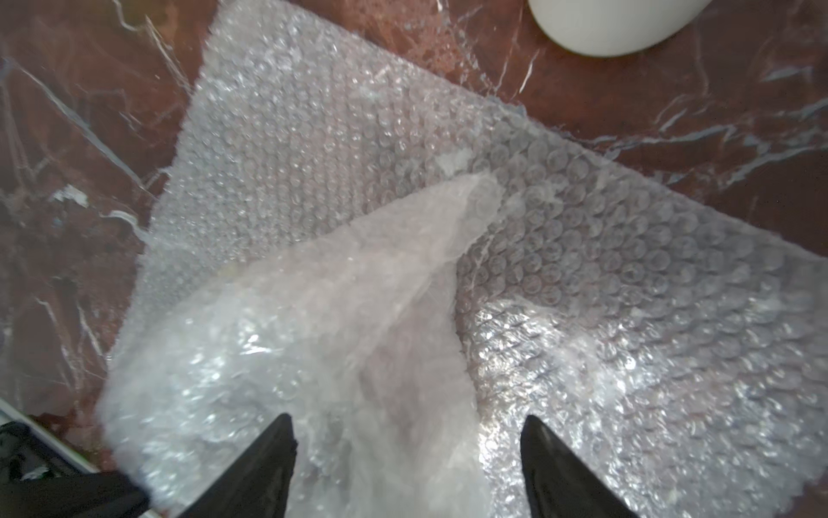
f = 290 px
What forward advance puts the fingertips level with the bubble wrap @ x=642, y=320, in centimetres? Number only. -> 5.6
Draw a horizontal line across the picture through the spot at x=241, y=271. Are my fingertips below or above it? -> below
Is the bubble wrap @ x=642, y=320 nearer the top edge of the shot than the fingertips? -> yes
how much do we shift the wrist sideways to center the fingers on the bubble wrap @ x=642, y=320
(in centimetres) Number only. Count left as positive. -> -11.8
